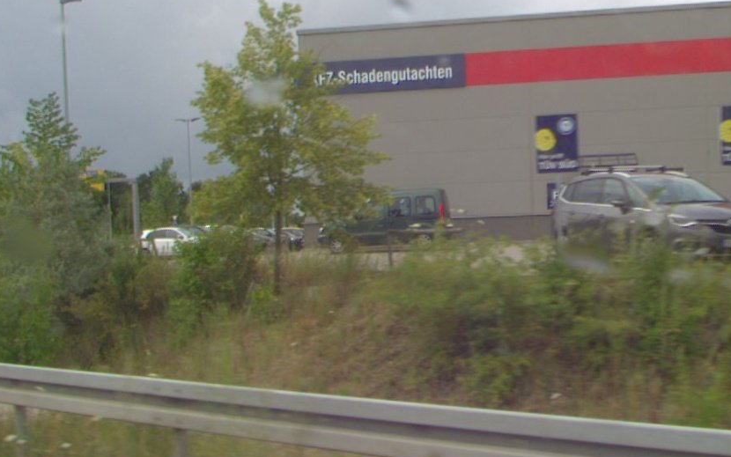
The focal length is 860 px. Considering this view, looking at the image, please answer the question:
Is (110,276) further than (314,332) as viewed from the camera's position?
Yes

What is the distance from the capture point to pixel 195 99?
1439 centimetres

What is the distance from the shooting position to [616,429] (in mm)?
9551

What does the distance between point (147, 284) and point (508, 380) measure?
33.9 ft

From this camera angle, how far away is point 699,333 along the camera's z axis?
33.9 feet

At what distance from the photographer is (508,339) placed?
10.6m

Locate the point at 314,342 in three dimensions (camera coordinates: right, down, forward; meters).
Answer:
(-0.71, 1.62, 12.77)

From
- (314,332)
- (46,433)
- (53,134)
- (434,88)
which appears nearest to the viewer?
(46,433)

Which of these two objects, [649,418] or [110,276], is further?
[110,276]

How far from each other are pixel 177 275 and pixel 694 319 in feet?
35.8

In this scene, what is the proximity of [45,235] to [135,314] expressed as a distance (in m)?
2.32

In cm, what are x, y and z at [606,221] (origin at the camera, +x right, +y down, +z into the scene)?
(406, -12, 1420)

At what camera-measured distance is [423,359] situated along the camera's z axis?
11.4 m

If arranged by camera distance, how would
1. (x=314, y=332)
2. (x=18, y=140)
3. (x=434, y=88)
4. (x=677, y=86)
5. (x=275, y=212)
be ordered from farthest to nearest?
(x=434, y=88) > (x=677, y=86) > (x=18, y=140) > (x=275, y=212) > (x=314, y=332)

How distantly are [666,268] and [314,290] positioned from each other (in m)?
7.05

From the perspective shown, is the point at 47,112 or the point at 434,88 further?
the point at 434,88

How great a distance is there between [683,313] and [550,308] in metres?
1.77

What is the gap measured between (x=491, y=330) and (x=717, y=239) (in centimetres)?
416

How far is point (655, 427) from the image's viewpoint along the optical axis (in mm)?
9625

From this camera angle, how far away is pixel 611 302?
456 inches

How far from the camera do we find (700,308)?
1100 cm

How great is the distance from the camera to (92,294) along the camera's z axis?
1892cm

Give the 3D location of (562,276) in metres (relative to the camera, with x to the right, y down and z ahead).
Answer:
(2.64, 0.61, 11.32)
